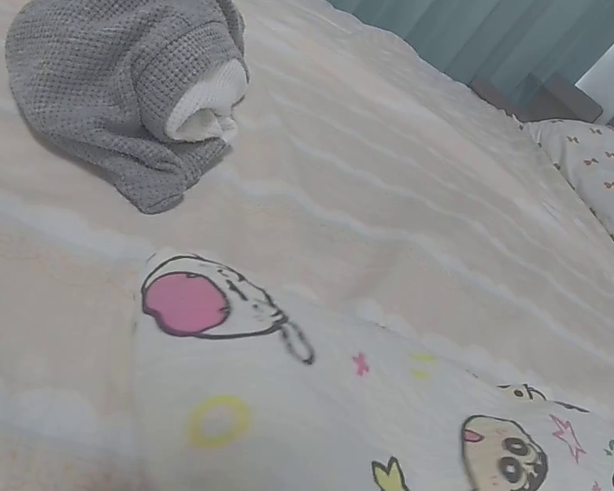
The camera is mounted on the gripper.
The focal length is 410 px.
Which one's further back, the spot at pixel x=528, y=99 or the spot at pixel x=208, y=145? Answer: The spot at pixel x=528, y=99.
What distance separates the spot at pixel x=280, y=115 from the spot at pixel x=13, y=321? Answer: Around 25.4 cm.
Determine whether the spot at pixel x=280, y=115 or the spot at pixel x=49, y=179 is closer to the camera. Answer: The spot at pixel x=49, y=179.
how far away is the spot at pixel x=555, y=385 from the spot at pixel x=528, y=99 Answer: Around 174.6 cm.
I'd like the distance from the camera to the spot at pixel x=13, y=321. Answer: Around 11.6 cm.
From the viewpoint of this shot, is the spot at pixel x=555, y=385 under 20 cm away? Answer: No.
